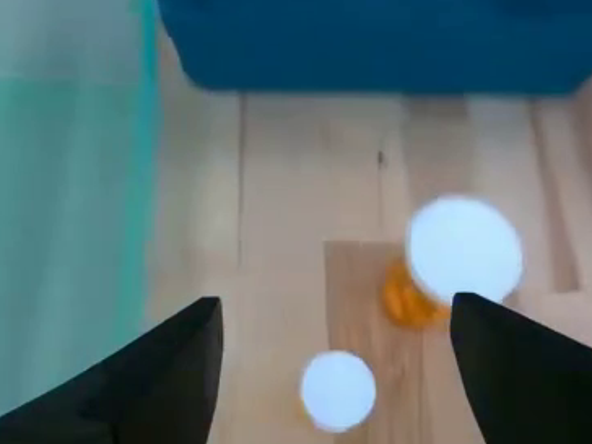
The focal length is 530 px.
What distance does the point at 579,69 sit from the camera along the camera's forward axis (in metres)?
0.291

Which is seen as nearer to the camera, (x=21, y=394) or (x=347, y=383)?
(x=347, y=383)

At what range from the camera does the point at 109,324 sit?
24.3 cm

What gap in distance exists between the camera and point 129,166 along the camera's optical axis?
0.274 metres

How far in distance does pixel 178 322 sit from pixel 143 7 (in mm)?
192

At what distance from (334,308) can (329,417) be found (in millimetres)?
83

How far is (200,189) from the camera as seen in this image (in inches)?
10.72

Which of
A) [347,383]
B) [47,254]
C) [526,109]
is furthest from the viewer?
[526,109]

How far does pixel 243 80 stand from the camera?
0.284 m

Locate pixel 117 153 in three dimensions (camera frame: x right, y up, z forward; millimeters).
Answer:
(-94, 36, 276)

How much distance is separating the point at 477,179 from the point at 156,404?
0.257m

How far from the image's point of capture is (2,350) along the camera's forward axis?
0.233 m

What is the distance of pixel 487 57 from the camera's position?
277 mm

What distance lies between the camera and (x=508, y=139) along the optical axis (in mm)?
304

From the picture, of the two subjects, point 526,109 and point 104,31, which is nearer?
point 104,31

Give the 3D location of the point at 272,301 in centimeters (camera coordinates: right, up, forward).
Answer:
(-1.2, -3.9, 25.4)

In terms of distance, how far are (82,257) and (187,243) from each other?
0.168 ft

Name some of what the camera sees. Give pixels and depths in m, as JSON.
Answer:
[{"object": "narrow bottle", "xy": [337, 389], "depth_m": 0.181}]
